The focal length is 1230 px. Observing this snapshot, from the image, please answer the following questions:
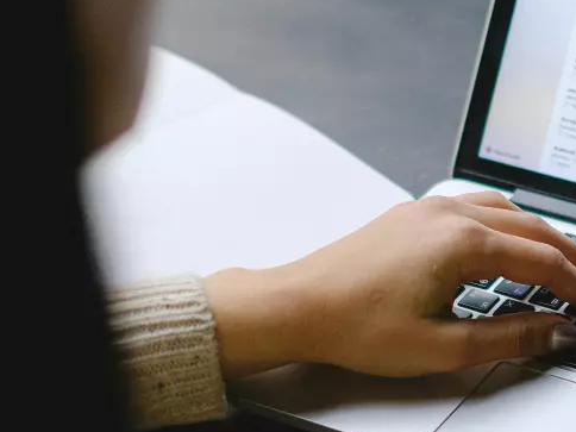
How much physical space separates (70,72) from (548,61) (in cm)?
64

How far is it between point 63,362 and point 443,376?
0.48 metres

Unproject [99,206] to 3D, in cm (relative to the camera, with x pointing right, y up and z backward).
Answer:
(-5, 0, -31)

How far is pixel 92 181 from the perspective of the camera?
0.31m

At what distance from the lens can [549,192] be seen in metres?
0.88

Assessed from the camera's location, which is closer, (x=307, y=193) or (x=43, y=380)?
(x=43, y=380)

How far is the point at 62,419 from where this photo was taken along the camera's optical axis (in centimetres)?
29

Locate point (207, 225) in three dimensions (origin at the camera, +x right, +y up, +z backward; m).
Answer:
(-0.06, -0.01, -0.91)

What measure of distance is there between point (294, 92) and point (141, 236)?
0.86 ft

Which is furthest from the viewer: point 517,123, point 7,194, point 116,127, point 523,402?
point 517,123

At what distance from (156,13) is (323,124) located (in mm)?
662

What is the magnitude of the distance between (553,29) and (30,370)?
65cm

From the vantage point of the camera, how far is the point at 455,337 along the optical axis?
733mm

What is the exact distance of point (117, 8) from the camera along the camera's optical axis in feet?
1.09

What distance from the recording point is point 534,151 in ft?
2.89

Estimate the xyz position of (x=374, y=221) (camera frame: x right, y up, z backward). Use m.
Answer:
(0.06, 0.00, -0.80)

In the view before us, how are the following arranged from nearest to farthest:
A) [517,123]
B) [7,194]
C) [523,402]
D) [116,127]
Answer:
[7,194]
[116,127]
[523,402]
[517,123]

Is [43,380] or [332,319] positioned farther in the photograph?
[332,319]

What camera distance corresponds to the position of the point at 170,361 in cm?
73

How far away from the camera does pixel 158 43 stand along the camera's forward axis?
1193 millimetres

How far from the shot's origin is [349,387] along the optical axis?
744 millimetres

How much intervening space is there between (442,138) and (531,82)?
16 centimetres

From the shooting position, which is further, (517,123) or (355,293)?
(517,123)
